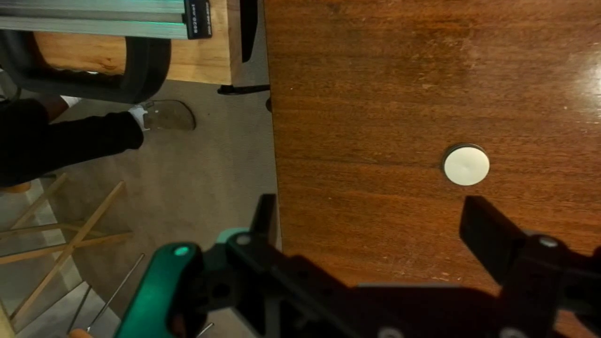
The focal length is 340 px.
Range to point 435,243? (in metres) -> Around 0.401 m
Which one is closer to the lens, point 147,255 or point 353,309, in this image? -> Point 353,309
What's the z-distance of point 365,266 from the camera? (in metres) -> Around 0.444 m
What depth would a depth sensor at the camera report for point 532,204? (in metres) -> Around 0.350 m
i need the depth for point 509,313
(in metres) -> Around 0.075 m
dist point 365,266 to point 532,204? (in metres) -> Around 0.199 m
